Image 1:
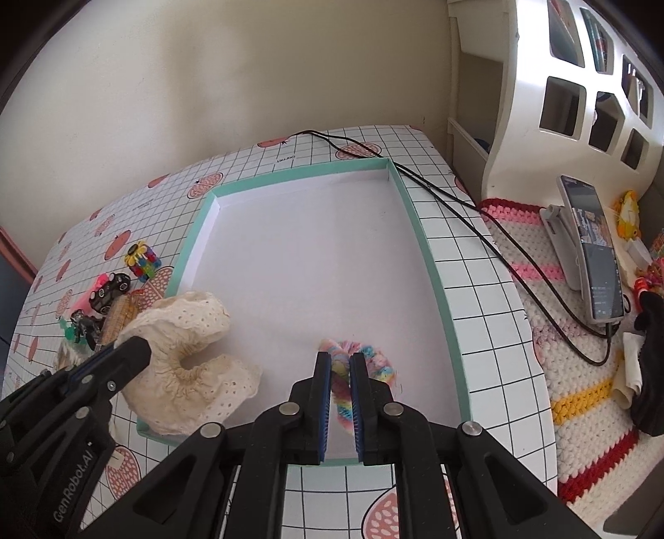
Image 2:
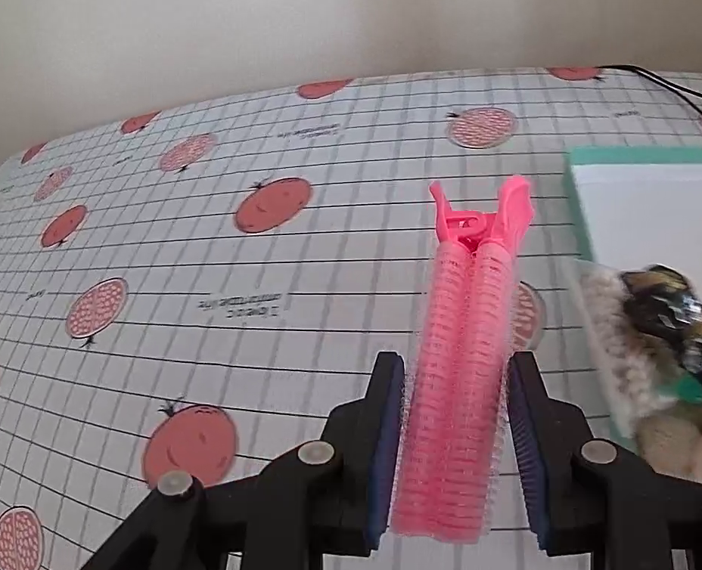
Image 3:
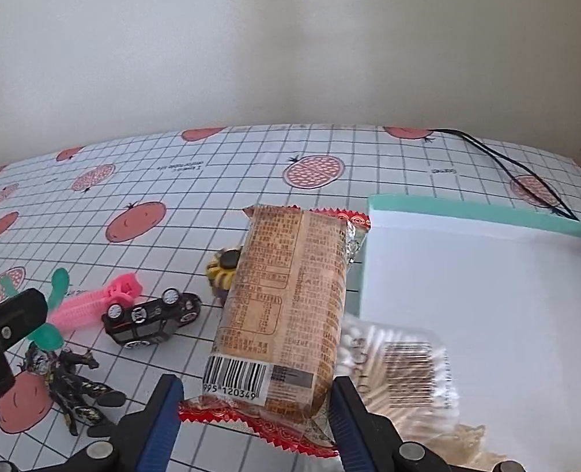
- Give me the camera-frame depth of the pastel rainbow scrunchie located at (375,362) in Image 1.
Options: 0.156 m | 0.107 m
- 0.156 m
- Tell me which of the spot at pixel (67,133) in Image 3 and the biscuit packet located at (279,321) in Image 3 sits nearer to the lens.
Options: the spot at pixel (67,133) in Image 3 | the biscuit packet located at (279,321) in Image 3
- the biscuit packet located at (279,321) in Image 3
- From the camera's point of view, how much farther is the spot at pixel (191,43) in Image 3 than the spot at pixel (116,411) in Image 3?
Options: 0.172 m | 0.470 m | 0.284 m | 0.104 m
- 0.284 m
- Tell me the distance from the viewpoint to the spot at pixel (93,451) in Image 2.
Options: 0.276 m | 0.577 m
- 0.276 m
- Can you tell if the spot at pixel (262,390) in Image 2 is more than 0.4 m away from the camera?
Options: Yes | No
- No
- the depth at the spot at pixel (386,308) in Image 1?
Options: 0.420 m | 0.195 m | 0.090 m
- 0.195 m
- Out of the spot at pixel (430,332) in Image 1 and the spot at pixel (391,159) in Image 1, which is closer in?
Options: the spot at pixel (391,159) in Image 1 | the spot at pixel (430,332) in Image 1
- the spot at pixel (430,332) in Image 1
